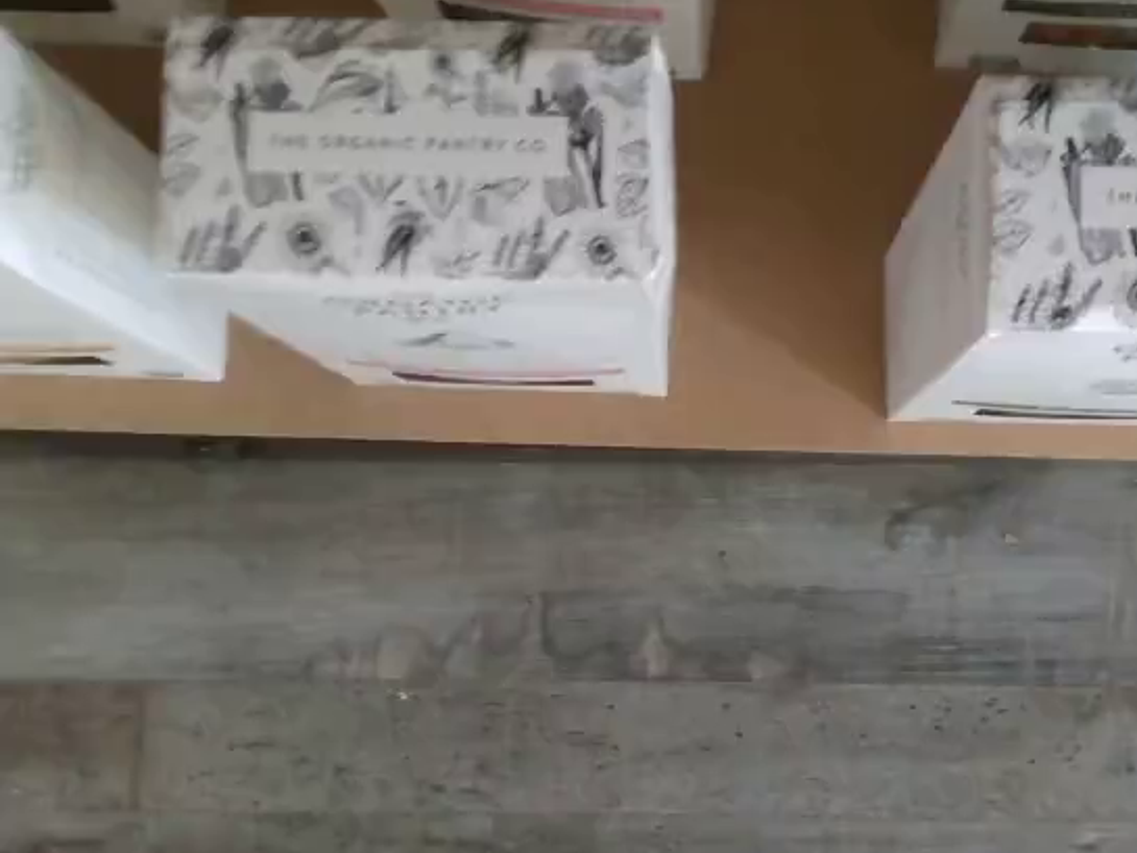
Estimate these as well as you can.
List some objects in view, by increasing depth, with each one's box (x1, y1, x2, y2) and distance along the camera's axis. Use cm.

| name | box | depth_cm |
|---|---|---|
| white patterned box | [159, 19, 676, 396] | 30.1 |
| white patterned box | [0, 31, 225, 380] | 36.7 |

